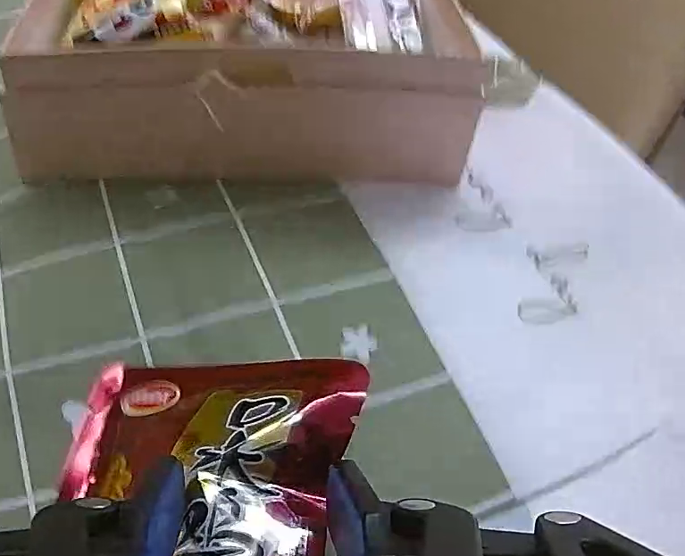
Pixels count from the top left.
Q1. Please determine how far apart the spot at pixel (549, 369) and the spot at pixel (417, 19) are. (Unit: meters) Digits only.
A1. 0.193

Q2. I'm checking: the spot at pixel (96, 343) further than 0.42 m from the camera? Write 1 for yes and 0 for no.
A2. 0

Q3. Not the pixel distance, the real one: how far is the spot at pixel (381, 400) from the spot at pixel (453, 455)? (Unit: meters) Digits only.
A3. 0.031

